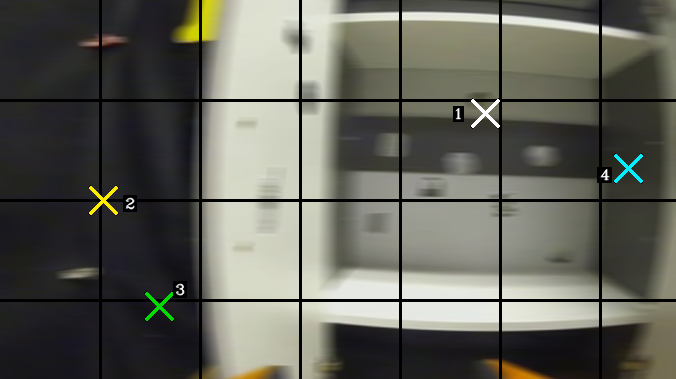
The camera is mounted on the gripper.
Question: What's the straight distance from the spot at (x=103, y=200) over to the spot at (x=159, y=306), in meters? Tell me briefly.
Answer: Around 0.347 m, point to point.

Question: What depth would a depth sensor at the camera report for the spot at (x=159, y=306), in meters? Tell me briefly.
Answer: I'd estimate 0.903 m.

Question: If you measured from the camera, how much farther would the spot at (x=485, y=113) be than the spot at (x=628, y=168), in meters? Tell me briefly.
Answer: That's about 0.189 m.

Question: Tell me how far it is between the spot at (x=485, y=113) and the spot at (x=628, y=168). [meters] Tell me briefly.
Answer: The distance is about 0.288 m.

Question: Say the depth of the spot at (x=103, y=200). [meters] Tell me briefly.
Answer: Depth: 0.885 m.

